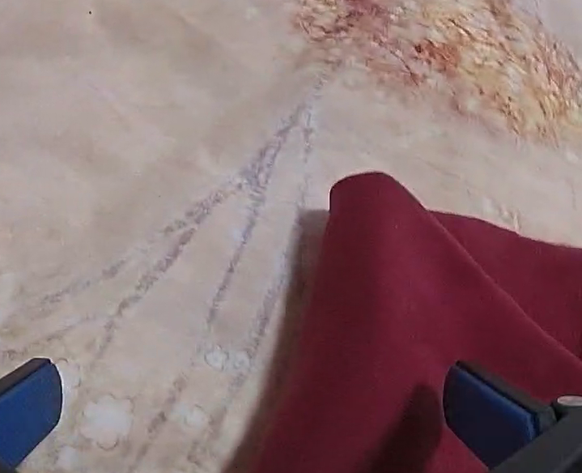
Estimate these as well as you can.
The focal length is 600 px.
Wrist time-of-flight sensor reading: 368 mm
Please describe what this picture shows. A folded piece of solid-coloured fabric lies on a patterned cloth surface, with the two jaws of a gripper visible at the lower edges.
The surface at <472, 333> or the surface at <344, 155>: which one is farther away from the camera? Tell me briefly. The surface at <344, 155>, I'd say.
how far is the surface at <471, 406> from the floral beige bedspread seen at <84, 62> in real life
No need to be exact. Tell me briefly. About 20 centimeters apart.
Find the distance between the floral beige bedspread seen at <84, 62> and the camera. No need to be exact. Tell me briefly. Approximately 23 centimeters.
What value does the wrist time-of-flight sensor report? 368 mm
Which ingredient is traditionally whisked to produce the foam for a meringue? Egg whites
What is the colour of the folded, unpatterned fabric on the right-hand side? Dark red
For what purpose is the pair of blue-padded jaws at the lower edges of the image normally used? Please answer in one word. Gripping
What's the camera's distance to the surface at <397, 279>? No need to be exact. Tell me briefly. 18 centimeters or so.
